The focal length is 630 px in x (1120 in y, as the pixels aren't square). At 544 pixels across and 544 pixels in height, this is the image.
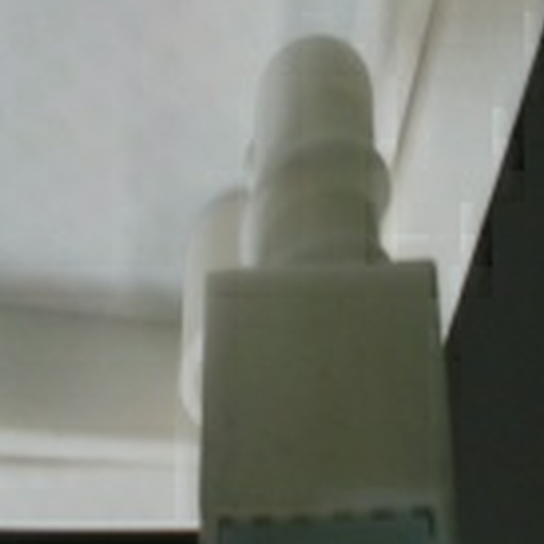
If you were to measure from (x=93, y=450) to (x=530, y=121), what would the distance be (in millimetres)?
132

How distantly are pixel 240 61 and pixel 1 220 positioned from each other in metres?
0.070

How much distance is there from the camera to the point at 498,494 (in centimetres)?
25.7

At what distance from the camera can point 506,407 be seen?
23.1 cm

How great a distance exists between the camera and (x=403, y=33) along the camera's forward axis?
4.91 inches

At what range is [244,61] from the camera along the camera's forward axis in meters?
0.157

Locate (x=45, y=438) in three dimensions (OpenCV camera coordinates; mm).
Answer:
(-61, 25, 170)

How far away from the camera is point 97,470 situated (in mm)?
180

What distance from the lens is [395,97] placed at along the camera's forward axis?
13.0 cm

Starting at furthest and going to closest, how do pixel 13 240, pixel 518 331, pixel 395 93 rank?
pixel 518 331
pixel 13 240
pixel 395 93

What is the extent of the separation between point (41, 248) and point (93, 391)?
0.087 feet

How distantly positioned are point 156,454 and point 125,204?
0.134 ft

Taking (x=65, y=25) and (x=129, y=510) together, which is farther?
(x=129, y=510)

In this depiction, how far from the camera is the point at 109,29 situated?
151mm

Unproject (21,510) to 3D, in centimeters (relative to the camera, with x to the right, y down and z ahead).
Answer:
(-7.3, 3.9, 18.3)

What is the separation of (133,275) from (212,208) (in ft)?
0.089

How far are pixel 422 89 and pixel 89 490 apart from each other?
11.5 cm

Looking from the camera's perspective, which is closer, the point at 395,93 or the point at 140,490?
the point at 395,93

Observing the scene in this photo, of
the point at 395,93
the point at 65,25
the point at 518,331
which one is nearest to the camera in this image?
the point at 395,93

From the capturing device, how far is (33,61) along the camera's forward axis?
15.3cm

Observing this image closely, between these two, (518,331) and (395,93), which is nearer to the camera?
(395,93)

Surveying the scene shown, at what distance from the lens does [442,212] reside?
14.4 centimetres

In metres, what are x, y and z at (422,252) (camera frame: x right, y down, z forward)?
(0.036, -0.003, 0.149)
